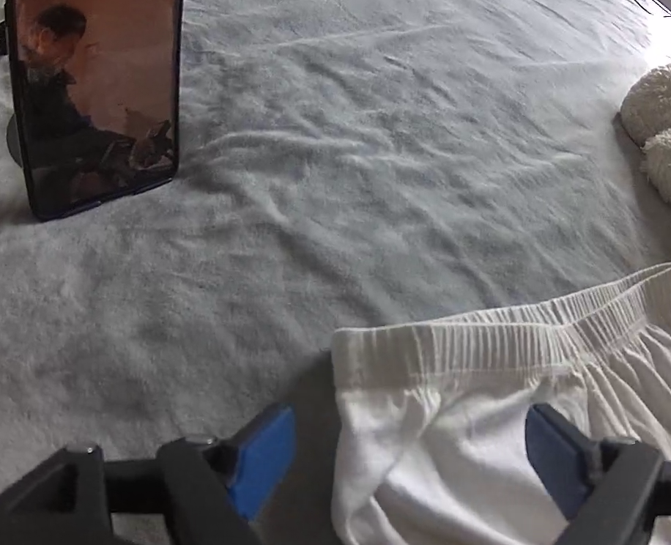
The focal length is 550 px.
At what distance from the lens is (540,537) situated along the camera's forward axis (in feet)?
0.58

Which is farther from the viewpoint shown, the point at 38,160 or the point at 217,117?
the point at 217,117

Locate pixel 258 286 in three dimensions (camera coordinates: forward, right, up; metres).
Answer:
(0.214, -0.030, -0.006)

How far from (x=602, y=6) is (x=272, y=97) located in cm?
73.8

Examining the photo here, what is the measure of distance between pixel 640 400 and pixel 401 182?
0.539ft

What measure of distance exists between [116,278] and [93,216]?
0.04m

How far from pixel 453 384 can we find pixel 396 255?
69mm

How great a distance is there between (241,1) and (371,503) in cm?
35.2

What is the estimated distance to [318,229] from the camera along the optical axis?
24.0cm

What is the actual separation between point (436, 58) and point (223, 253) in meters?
0.26

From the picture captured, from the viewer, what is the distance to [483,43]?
1.447ft

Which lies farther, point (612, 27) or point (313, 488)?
point (612, 27)

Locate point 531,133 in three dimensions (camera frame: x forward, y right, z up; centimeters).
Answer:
(36.3, 13.7, 10.0)

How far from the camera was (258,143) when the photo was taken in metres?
0.27

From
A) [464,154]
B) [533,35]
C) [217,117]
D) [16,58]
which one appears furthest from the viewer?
[533,35]

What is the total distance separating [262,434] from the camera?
0.388 feet

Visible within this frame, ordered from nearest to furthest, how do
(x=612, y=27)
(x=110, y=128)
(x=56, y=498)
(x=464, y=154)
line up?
(x=56, y=498)
(x=110, y=128)
(x=464, y=154)
(x=612, y=27)

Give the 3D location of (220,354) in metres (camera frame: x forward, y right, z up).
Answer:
(0.192, -0.042, -0.029)

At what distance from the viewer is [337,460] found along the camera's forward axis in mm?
166

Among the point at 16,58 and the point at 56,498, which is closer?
the point at 56,498

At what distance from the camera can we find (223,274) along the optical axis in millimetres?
214

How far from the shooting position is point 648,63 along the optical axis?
0.62 m

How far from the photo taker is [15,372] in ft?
0.54
